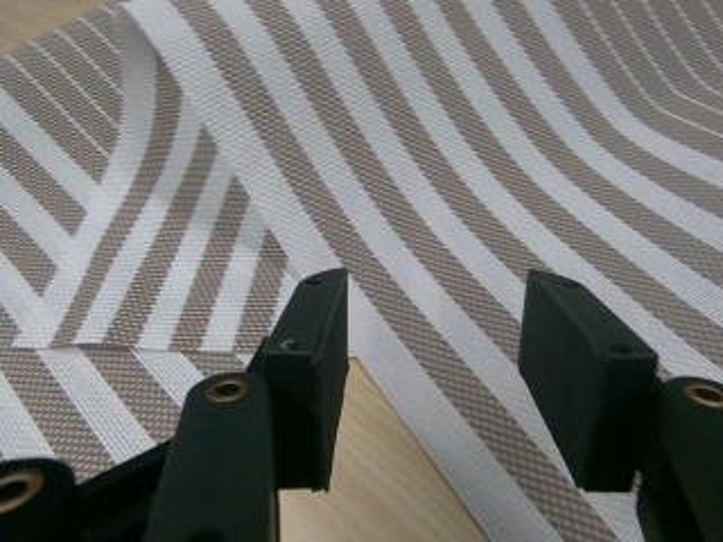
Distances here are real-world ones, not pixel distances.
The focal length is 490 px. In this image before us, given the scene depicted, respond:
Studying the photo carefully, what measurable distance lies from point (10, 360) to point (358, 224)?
130 millimetres

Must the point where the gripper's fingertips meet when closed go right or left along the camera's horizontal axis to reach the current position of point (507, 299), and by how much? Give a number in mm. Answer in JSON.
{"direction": "right", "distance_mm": 34}

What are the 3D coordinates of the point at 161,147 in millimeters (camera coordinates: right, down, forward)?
(-90, -56, 227)

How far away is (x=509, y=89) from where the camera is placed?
208 millimetres

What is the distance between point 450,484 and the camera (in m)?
0.131

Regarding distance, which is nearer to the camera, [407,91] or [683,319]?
[683,319]

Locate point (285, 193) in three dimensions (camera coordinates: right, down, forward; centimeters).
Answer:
(-3.0, -3.1, 19.5)

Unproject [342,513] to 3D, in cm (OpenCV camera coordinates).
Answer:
(-0.5, 6.5, 13.2)

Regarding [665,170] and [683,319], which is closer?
[683,319]

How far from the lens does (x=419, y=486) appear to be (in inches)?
5.21

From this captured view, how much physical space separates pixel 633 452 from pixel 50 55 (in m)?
0.277

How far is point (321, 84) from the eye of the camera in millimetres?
195

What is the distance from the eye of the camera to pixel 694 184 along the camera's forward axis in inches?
6.95

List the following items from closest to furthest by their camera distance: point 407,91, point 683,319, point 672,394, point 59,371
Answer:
point 672,394, point 683,319, point 59,371, point 407,91

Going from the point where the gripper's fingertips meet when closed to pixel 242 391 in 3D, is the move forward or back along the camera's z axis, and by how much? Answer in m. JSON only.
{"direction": "back", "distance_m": 0.042}

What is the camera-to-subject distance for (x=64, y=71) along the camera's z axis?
23.4 centimetres

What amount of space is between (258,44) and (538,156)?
0.118 m

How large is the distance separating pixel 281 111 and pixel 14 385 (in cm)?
13.4

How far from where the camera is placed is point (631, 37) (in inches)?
8.96

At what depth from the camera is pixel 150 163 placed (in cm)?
22.3

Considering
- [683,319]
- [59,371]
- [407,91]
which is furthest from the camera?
[407,91]

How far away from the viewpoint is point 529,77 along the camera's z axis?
0.211 metres

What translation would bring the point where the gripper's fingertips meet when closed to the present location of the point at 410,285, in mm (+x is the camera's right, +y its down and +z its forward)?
(2, -3, 58)

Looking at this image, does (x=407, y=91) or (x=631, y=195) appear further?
(x=407, y=91)

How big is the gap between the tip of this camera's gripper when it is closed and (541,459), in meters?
0.058

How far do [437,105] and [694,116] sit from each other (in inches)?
4.25

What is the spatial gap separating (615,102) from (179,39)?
0.180 metres
